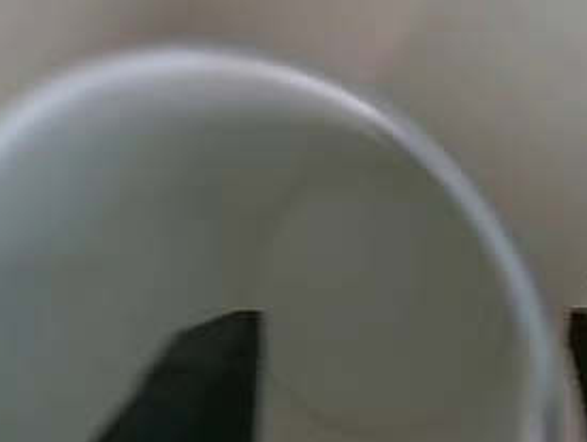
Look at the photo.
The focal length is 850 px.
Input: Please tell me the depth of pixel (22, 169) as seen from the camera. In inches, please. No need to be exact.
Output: ~4 in
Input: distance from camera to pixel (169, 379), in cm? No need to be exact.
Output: ~8 cm
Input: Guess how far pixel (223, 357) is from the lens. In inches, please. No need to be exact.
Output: ~3 in
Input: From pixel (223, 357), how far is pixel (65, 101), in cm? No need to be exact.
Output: ~4 cm
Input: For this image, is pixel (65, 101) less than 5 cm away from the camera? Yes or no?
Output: no
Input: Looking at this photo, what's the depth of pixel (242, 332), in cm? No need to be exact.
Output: ~10 cm
